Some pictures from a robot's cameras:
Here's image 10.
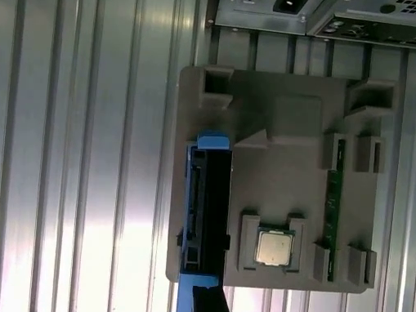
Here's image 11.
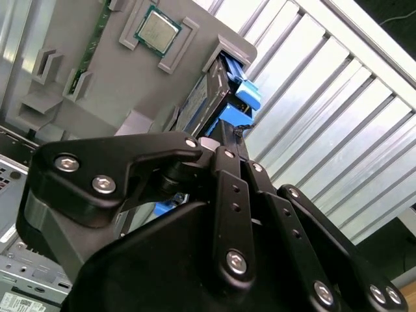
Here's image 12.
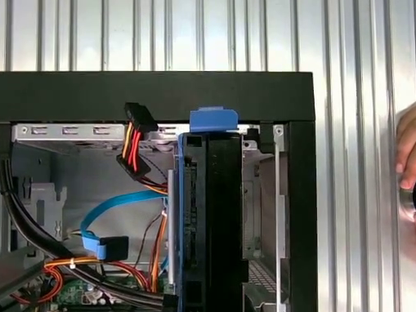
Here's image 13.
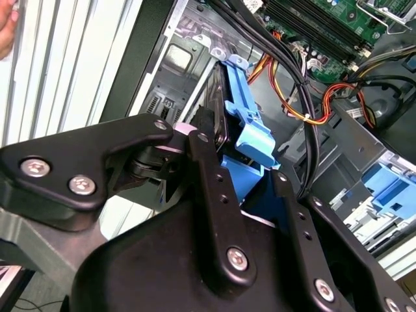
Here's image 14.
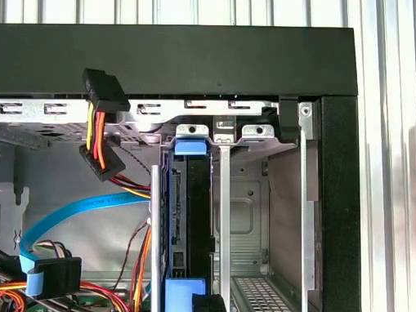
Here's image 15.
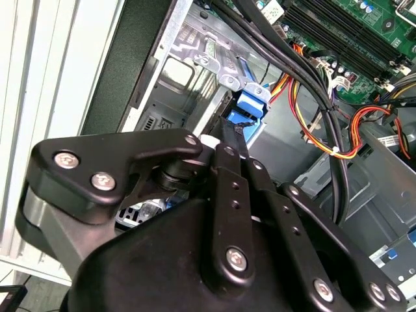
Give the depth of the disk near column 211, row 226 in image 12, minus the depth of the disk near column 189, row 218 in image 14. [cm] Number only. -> -5.0
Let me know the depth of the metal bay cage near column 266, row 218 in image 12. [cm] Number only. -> 36.9
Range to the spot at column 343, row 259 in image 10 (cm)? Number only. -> 32.8
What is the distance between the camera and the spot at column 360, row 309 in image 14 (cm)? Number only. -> 15.6
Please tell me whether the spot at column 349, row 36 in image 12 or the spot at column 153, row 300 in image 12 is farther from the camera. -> spot at column 349, row 36 in image 12
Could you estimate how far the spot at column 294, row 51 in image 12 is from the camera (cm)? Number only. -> 42.4
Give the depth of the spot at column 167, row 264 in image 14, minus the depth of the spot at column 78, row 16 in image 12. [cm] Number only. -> -23.4
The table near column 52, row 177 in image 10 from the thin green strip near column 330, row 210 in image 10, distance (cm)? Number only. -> 27.9
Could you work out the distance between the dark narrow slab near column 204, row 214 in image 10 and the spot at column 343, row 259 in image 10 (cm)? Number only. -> 22.1
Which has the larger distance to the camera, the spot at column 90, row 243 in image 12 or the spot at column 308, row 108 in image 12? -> spot at column 308, row 108 in image 12
